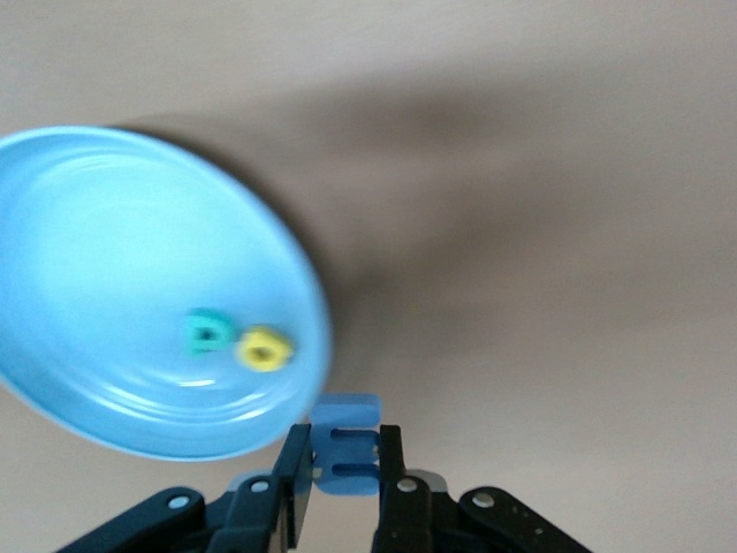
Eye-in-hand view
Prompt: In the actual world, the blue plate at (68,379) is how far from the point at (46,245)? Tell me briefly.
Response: ~3.3 inches

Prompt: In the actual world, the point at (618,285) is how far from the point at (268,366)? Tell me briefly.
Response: ~7.4 inches

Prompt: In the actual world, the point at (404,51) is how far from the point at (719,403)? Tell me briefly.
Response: ~10.2 inches

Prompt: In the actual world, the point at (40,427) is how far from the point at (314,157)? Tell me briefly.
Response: ~10.7 inches

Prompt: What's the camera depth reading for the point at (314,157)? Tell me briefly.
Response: 8.0 inches from the camera.

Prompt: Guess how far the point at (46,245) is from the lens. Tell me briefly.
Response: Depth: 9.0 inches.

